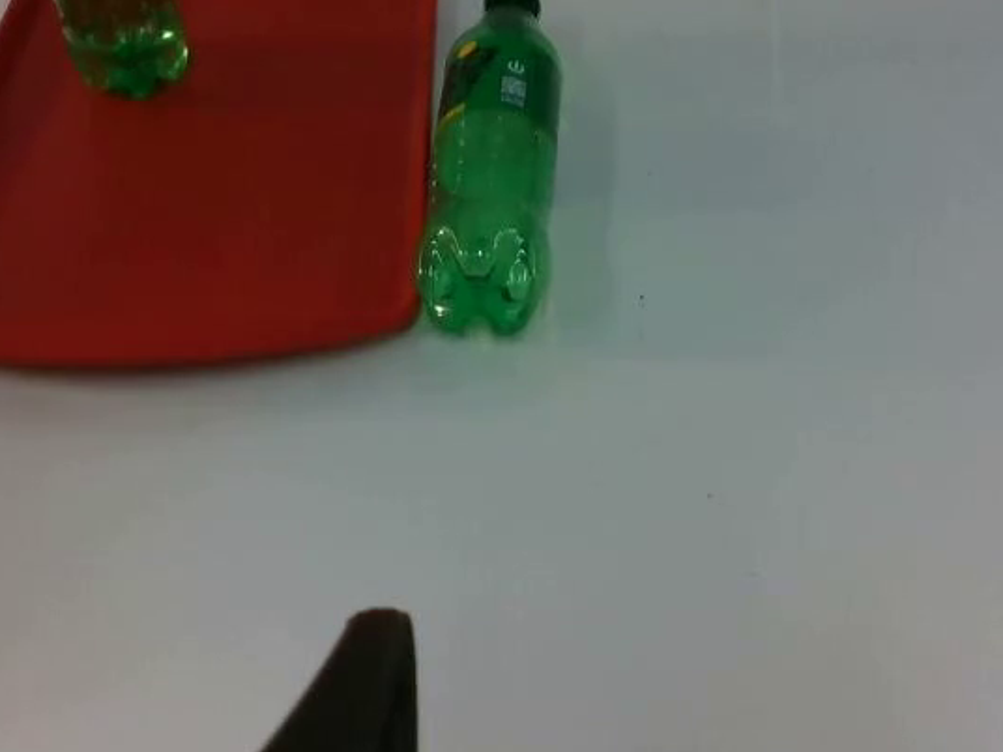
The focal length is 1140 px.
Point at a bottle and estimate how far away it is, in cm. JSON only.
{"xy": [481, 260], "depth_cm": 48.1}
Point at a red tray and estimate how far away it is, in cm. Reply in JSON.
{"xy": [232, 217], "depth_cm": 57.5}
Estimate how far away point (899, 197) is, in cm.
56.0
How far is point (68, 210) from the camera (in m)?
0.58
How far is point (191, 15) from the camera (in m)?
0.69
